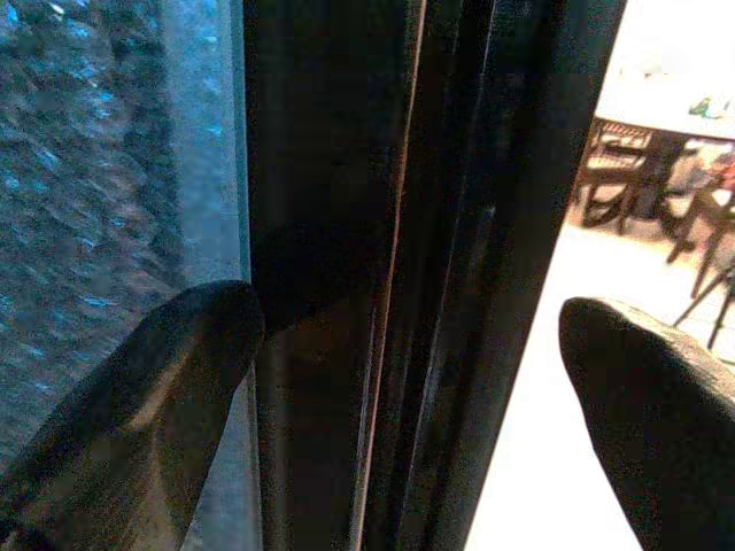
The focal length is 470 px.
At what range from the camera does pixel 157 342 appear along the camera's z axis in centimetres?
7.0

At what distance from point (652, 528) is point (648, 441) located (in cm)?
1.2

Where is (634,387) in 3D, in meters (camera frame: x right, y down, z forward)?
(0.045, 0.020, 0.078)

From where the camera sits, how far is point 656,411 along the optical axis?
0.072 metres

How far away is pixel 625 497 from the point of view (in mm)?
79

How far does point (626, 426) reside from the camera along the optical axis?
0.259 ft

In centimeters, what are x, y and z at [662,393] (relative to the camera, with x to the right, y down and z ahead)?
(4.5, 1.9, 7.2)

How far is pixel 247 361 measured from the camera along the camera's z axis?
9.4cm

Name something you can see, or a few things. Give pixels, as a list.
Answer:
- dark fridge door [379,230]

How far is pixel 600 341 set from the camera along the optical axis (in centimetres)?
8.8

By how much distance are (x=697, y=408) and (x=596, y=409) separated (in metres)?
0.025

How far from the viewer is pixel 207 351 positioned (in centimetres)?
7.4

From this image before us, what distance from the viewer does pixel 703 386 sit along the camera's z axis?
0.214 feet

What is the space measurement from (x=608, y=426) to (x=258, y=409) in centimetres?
7.2

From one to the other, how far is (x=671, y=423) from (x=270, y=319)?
0.072m
